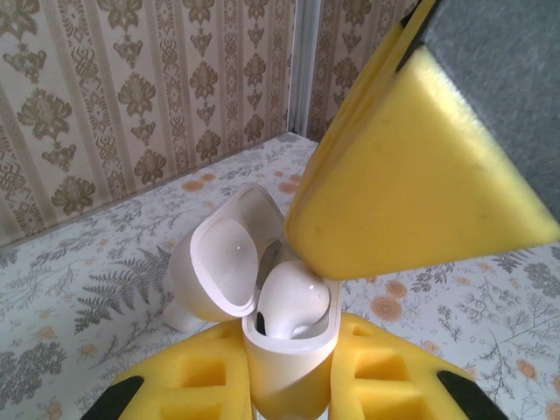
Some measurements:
the spot at pixel (126, 253) range from camera (inches) = 19.3
the spot at pixel (210, 191) → the spot at pixel (126, 253) length (inches) = 7.8
farther target (the spot at pixel (178, 165), the spot at pixel (311, 194)) = spot at pixel (178, 165)
which farther the spot at pixel (378, 254) vs the spot at pixel (209, 204) = spot at pixel (209, 204)
direct distance the spot at pixel (178, 165)–the spot at pixel (209, 204) (inches) = 6.1
the spot at pixel (210, 191) depth (from camera) (inches) = 25.0
camera depth of the spot at pixel (374, 364) (inches) = 2.7
